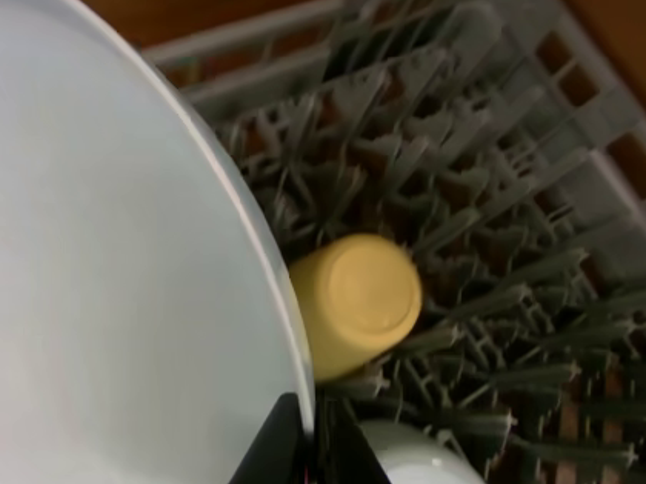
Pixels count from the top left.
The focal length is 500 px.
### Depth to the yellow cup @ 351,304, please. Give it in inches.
I'd estimate 9.4 inches.

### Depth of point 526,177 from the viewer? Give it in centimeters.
Approximately 41.2 centimeters.

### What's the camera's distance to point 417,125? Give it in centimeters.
40.7 centimeters, roughly.

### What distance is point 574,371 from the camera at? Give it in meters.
Roughly 0.360 meters.

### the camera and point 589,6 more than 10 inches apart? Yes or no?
Yes

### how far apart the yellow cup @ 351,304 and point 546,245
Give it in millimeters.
About 241 millimeters, straight-line.

